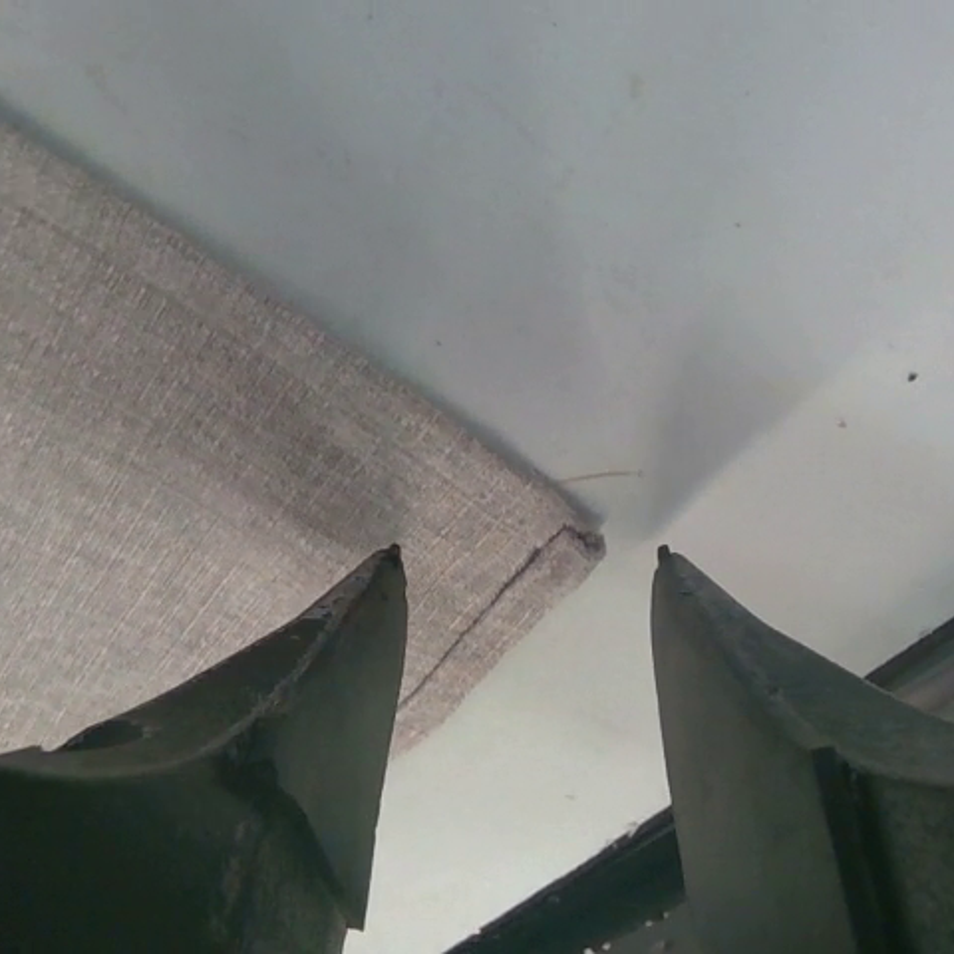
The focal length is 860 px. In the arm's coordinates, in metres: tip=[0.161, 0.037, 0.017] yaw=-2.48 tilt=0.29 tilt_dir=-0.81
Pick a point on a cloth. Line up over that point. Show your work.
Cloth: pixel (52, 462)
Going straight down, the gripper lands at: (528, 539)
Error right in the picture ~ -0.083 m
Error up in the picture ~ 0.016 m
Picture right, in the arm's axes = (cos(yaw), sin(yaw)) = (cos(-2.48), sin(-2.48)) = (-0.789, -0.614)
Picture up, in the arm's axes = (-sin(yaw), cos(yaw)) = (0.614, -0.789)
Move = error right * picture right + error up * picture up = -0.083 * (-0.789, -0.614) + 0.016 * (0.614, -0.789) = (0.075, 0.038) m
New position = tip + move = (0.161, 0.037) + (0.075, 0.038) = (0.236, 0.075) m
Length of the move = sqrt(0.075**2 + 0.038**2) = 0.084 m
Lined up before moving (within 0.02 m)? 0.084 >= 0.02, so no
